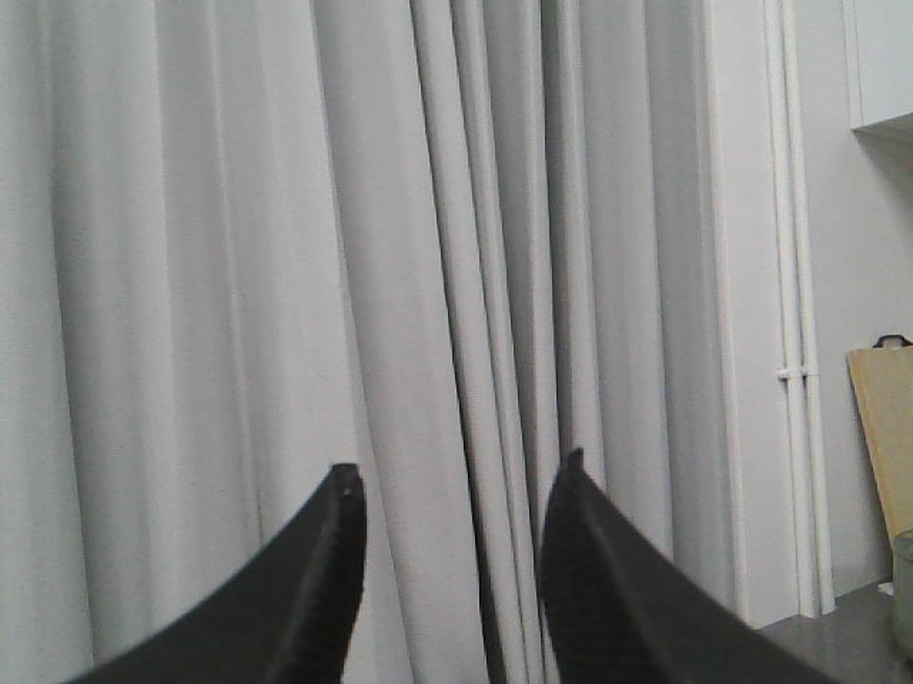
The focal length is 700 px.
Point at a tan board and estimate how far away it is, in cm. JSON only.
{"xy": [879, 371], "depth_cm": 108.2}
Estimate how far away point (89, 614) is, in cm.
58.5
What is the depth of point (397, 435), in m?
0.768
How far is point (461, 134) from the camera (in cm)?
78.9
